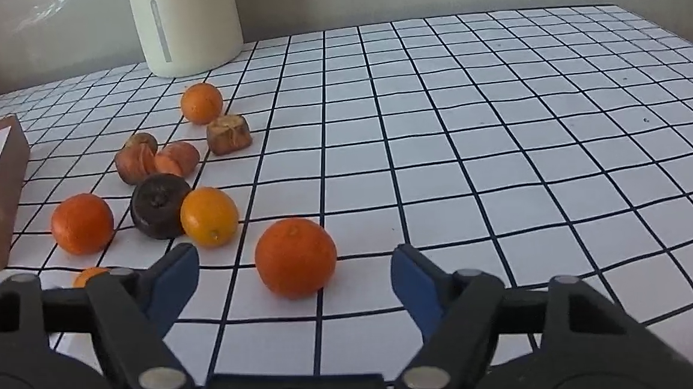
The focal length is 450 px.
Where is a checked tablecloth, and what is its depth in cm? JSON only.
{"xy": [517, 129], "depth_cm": 30.6}
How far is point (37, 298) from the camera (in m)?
0.074
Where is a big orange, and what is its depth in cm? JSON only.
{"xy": [295, 256], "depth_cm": 20.1}
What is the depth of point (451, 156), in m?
0.295
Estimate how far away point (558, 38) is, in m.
0.456
